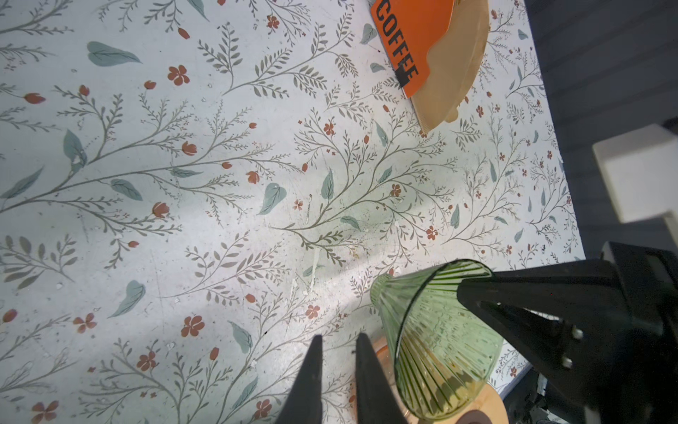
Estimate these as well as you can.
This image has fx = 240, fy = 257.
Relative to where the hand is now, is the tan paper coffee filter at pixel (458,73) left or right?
right
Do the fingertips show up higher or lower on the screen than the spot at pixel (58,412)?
higher
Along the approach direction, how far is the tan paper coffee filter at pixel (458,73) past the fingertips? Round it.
22 centimetres
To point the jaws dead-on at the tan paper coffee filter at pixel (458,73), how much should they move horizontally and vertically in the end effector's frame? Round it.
right 13 centimetres, up 10 centimetres
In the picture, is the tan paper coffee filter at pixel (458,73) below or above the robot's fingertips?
above
